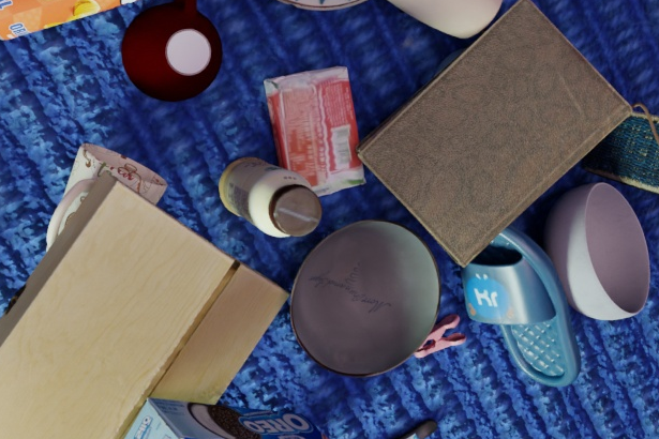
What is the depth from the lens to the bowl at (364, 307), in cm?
93.1
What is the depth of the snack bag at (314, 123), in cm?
90.9
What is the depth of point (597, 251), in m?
0.941
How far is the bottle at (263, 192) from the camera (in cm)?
84.0
